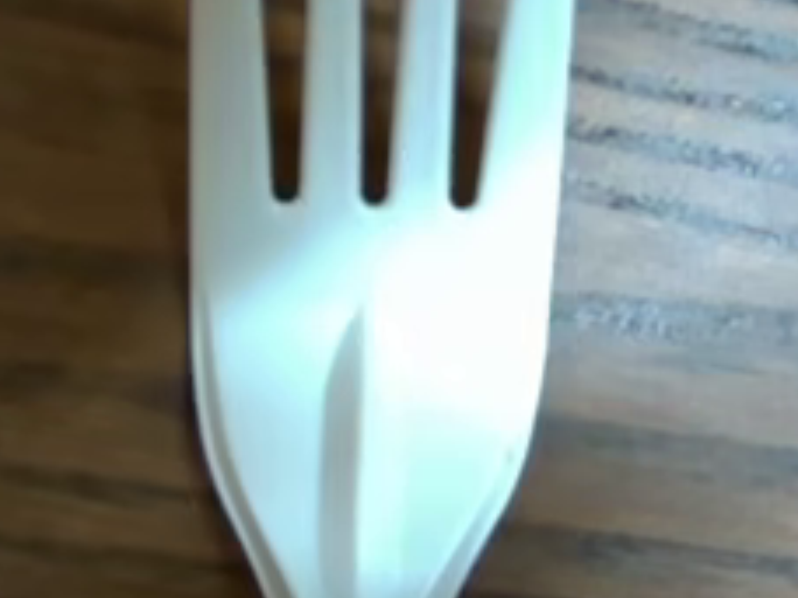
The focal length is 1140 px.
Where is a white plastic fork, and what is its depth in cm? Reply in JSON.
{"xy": [365, 302], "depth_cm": 8.5}
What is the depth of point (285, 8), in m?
0.082
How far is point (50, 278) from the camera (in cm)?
8.8
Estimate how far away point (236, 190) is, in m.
0.085
